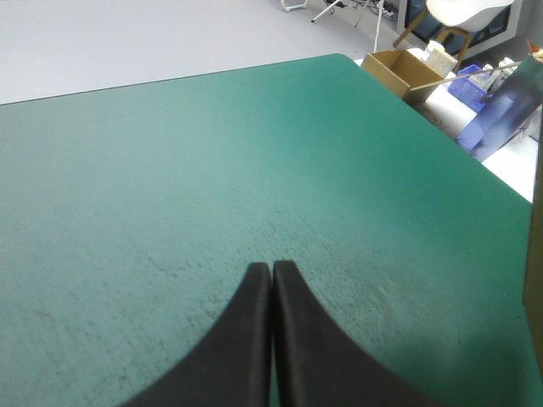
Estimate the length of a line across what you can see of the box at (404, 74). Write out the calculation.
Actual size ≈ 23.2 cm
Edge pixels: (375, 52), (430, 94)
Size in pixels = √((430 − 375)² + (94 − 52)²) = 69 px
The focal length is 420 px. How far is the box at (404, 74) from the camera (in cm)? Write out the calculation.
Depth = focal length × actual size / size in pixels = 420 × 23.2 / 69 = 141.2 cm
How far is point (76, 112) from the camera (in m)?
0.52
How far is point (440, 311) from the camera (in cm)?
50.3
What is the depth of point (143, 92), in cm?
59.8
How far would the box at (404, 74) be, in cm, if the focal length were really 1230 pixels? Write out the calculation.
Depth = focal length × actual size / size in pixels = 1230 × 23.2 / 69 = 413.6 cm
